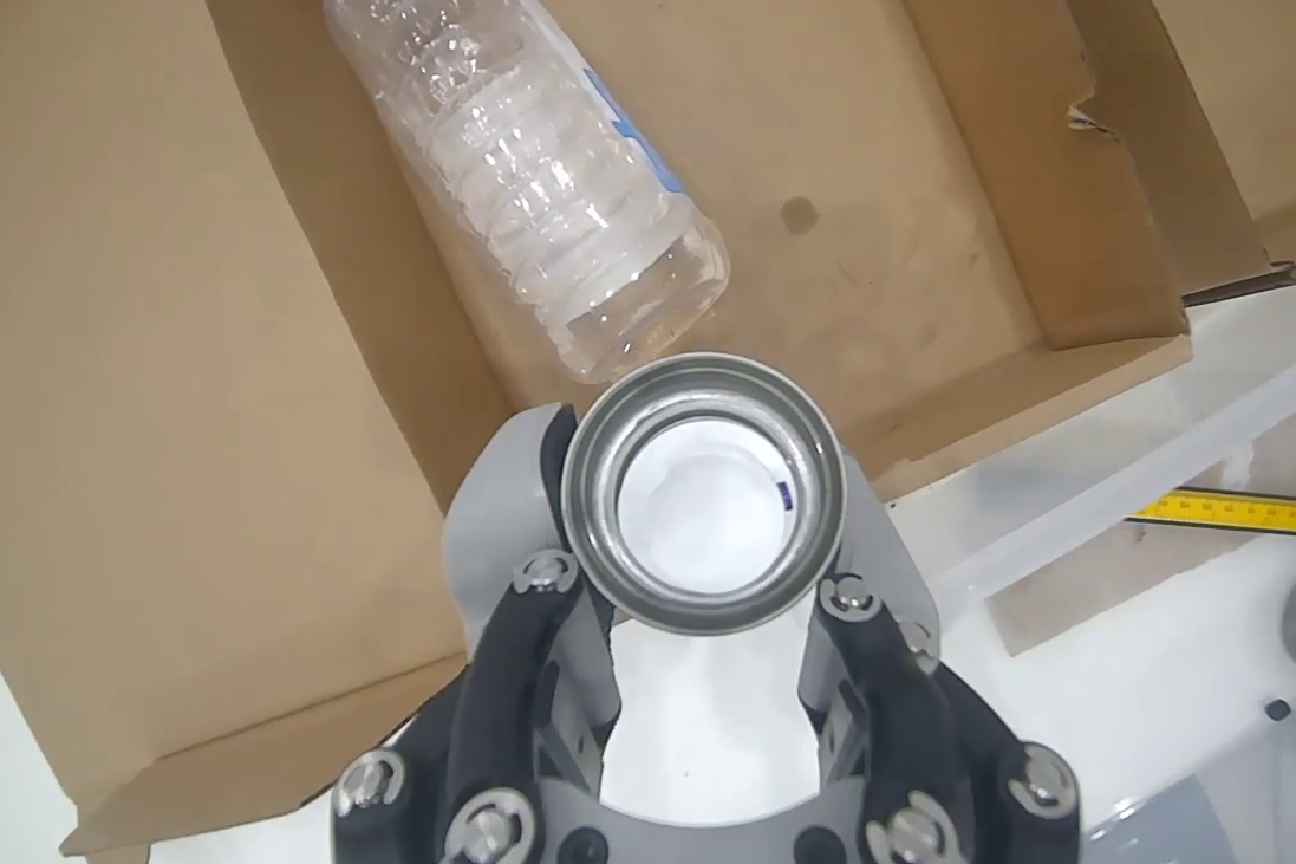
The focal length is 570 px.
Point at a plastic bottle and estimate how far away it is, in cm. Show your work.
Pixel: (509, 127)
Edge pixels: (418, 170), (574, 49)
Apparent span = sqrt((574 - 418)^2 + (170 - 49)^2) = 197 px
Actual span ≈ 6.0 cm
Distance from the camera = focal length * actual span / apparent span = 570 * 6.0 / 197 = 17.4 cm
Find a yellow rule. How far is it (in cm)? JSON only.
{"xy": [1239, 508], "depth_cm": 21.7}
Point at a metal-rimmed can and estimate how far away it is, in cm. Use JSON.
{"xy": [703, 508], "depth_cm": 10.3}
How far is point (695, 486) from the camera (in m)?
0.10
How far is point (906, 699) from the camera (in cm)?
7.7
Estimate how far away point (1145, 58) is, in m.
0.15
